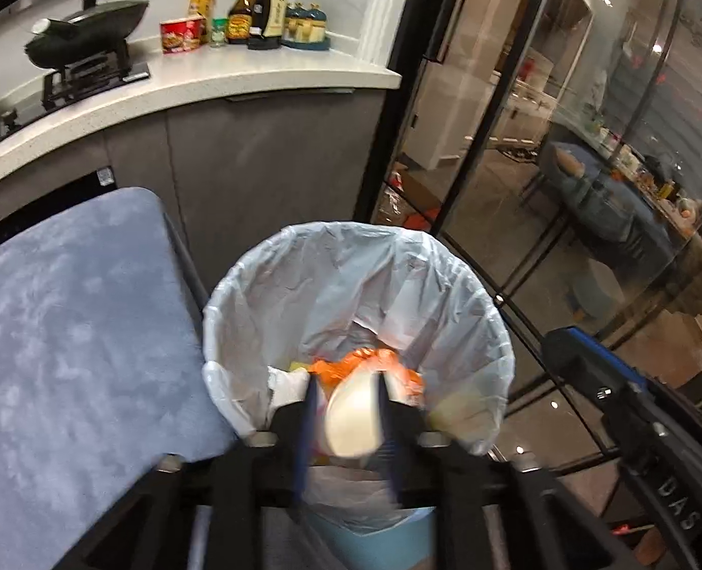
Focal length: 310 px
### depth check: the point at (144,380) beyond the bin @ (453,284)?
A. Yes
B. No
B. No

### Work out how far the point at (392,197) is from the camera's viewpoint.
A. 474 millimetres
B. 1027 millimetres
B. 1027 millimetres

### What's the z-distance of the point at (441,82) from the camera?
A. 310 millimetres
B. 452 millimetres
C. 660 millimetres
C. 660 millimetres

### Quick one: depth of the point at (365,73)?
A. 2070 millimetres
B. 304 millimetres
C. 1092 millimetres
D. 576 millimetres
D. 576 millimetres

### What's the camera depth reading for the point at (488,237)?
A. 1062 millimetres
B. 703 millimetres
B. 703 millimetres

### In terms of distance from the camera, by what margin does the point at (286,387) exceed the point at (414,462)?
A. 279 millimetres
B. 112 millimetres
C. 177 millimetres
A. 279 millimetres

